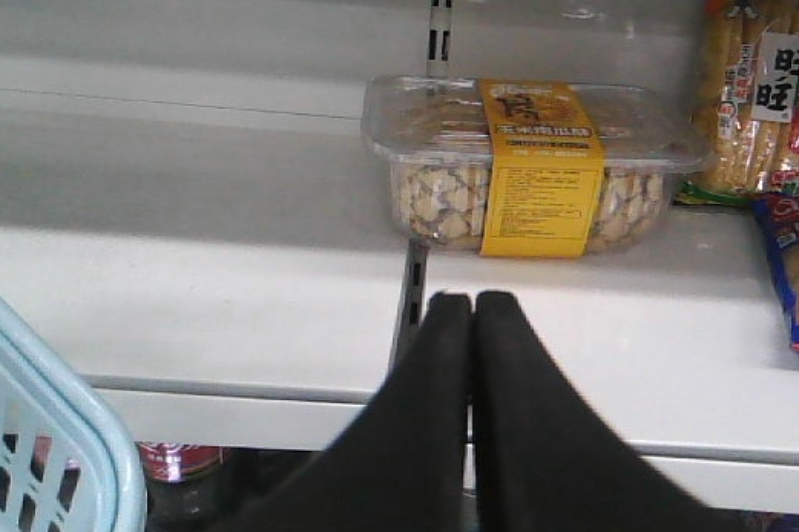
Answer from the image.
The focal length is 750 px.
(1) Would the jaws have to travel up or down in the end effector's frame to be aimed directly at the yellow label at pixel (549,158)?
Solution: down
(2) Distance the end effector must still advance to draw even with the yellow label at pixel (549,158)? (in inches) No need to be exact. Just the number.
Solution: 14
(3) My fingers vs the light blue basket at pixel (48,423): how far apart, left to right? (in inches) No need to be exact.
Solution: left 6
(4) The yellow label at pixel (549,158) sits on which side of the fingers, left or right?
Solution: right
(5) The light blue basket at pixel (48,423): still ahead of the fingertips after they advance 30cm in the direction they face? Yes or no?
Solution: no
